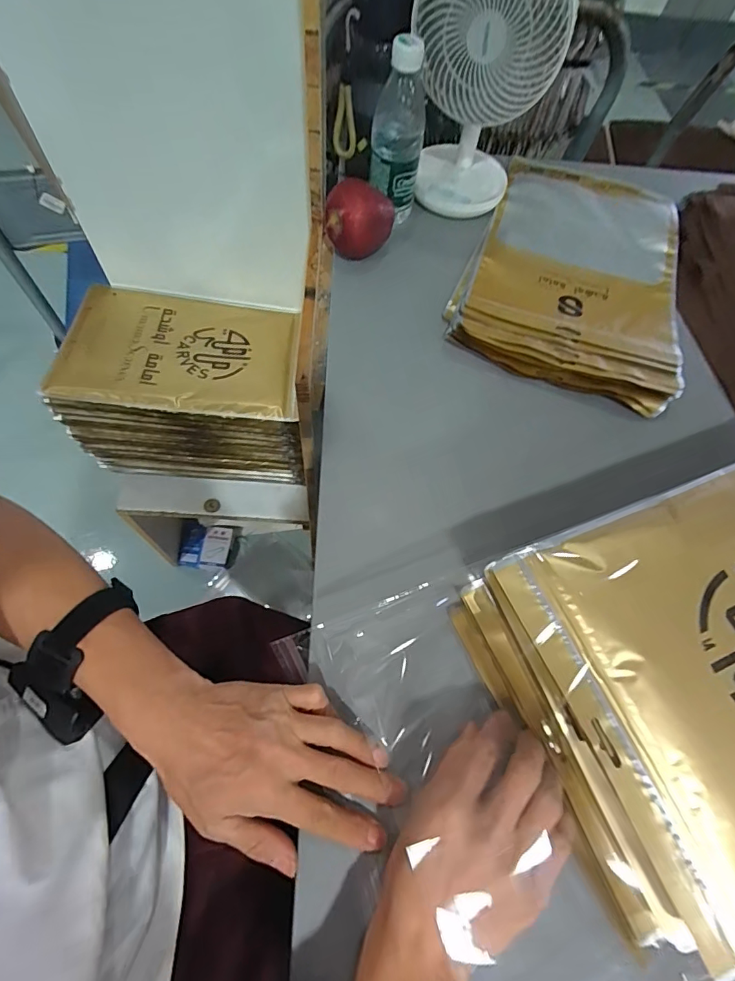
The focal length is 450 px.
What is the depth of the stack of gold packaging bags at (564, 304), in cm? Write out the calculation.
Endpoints: (447, 304), (684, 384)
Real size ≈ 31.6 cm
Apparent size = √((684 - 447)² + (384 - 304)²) = 250 px
Depth = focal length · real size / apparent size = 450 · 31.6 / 250 = 56.9 cm
